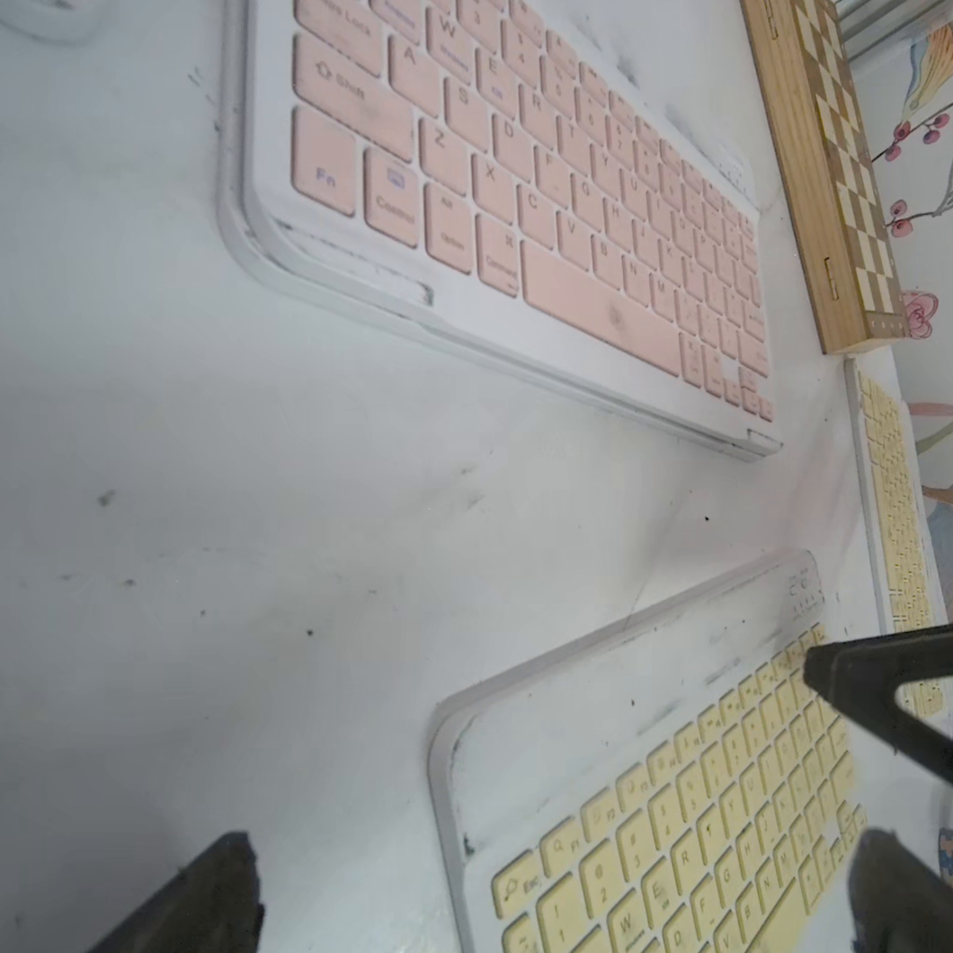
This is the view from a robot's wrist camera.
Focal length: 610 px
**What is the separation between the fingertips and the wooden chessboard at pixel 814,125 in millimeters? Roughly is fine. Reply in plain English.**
The wooden chessboard at pixel 814,125 is 427 millimetres away.

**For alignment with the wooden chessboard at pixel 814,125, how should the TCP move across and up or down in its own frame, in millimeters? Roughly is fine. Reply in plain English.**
Move the gripper 158 millimetres to the right and 127 millimetres up.

